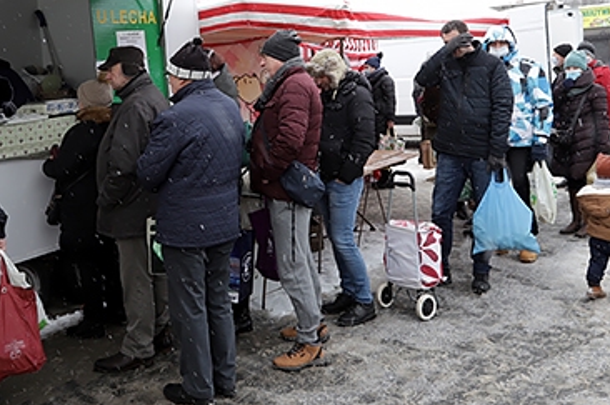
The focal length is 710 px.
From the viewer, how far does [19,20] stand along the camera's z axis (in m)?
6.69

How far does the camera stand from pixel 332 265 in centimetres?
667

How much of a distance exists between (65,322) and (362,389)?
2.42 m

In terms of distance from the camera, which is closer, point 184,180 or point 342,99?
point 184,180

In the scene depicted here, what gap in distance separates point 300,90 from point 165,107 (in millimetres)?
849

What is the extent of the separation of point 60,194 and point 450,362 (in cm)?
276

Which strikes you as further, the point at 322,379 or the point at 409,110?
the point at 409,110

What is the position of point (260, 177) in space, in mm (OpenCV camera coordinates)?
(-301, -175, 4594)

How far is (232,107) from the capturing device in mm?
4069

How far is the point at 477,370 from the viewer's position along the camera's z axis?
181 inches

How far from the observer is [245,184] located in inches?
203

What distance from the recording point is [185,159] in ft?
12.5

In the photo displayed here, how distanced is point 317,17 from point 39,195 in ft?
10.7

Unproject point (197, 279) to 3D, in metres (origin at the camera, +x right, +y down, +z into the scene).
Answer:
(-0.61, 0.41, 3.95)

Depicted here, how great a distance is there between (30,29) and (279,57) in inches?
135

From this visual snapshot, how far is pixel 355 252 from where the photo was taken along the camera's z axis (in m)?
5.32

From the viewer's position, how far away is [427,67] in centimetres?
601

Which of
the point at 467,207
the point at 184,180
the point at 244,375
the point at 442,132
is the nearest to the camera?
the point at 184,180

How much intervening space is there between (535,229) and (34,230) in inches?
197

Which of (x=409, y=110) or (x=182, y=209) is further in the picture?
(x=409, y=110)

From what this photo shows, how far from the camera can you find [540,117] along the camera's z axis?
6.61m

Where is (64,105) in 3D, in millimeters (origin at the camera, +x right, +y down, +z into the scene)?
(-1952, -779, 5485)

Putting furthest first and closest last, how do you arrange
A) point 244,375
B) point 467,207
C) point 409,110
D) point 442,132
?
point 409,110, point 467,207, point 442,132, point 244,375
